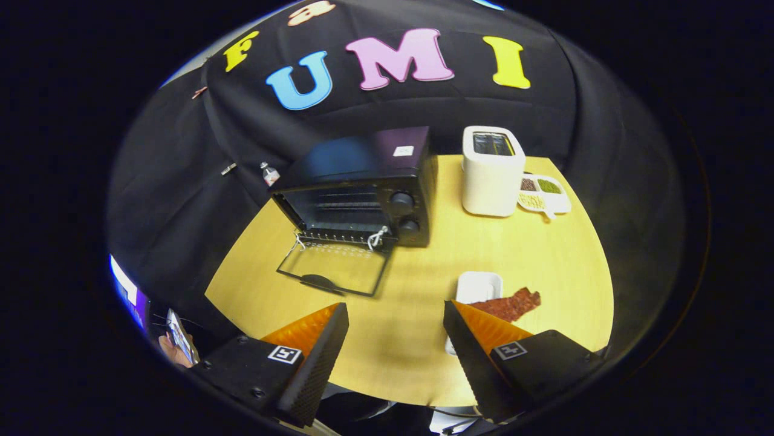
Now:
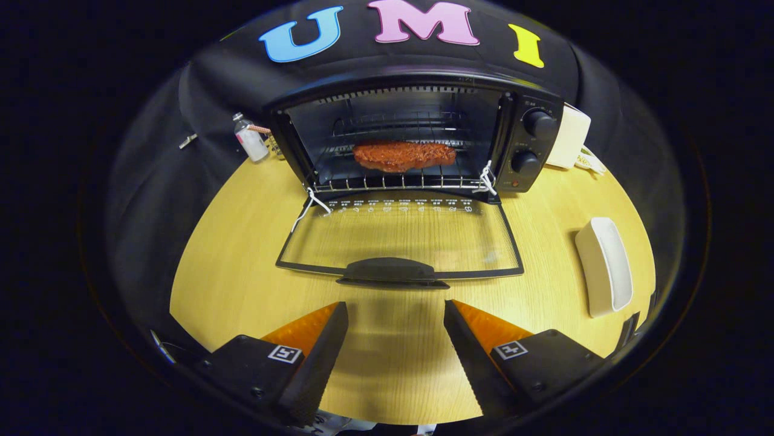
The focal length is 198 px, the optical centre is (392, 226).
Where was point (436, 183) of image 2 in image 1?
[357, 238]
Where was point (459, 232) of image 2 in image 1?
[370, 266]
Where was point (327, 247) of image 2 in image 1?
[306, 265]
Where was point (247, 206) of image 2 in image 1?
[271, 232]
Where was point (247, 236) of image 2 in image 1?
[269, 252]
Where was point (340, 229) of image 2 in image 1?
[314, 256]
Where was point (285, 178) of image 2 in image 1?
hidden
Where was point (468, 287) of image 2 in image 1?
[362, 299]
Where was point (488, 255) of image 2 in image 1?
[381, 283]
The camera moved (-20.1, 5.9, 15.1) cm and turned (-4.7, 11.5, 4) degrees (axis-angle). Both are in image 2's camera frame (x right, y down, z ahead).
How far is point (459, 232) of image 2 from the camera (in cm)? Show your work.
Same point in image 1: (370, 266)
Lens distortion: small
Corrected for the turn = (370, 266) rotated by (4.7, -11.5, -4) degrees = (331, 254)
Disparity in x = 331 - 459 = -128 px
Pixels from centre = 331 - 392 = -61 px
Depth = (focal length × move right - pixels from centre × move ahead) / disparity = (198 × (-20.1) - (-61) × 15.1) / (-128) = (-3979.8 - (-921.1)) / (-128) = -3058.7 / (-128) = 23.9 cm
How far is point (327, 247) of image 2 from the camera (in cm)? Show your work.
Same point in image 1: (306, 265)
Lens distortion: too large to triangulate
Depth ≈ 24.4 cm
